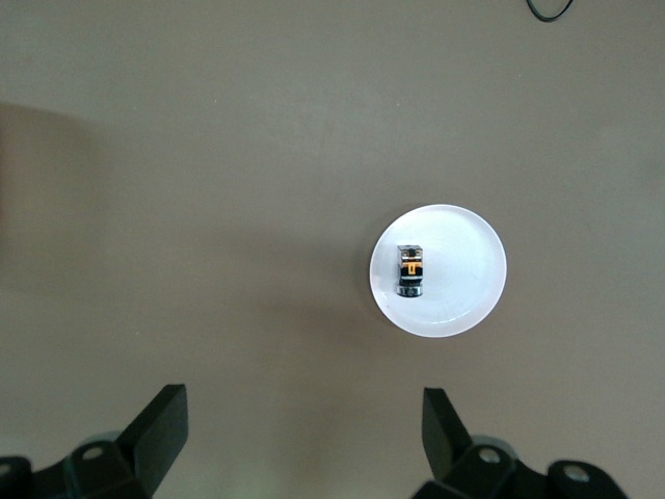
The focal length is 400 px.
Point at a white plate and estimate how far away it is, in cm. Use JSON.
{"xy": [462, 248], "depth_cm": 55.1}
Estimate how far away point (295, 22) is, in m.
0.514
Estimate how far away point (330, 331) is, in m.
0.584
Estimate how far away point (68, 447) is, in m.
0.624
